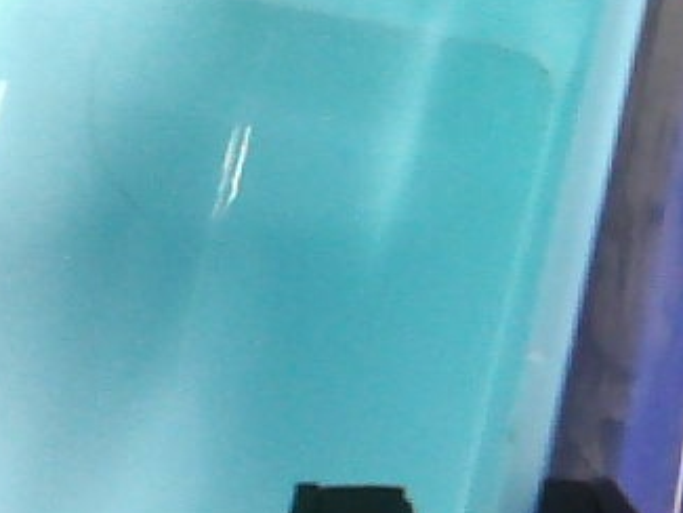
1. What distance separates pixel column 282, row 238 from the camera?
22.3 centimeters
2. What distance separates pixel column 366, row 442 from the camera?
21.6 centimeters
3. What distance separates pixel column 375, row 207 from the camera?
22.6 centimeters
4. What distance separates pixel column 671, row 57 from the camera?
28.4 centimeters
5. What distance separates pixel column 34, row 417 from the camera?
21.9 centimeters
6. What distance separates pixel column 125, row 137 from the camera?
23.0 centimeters
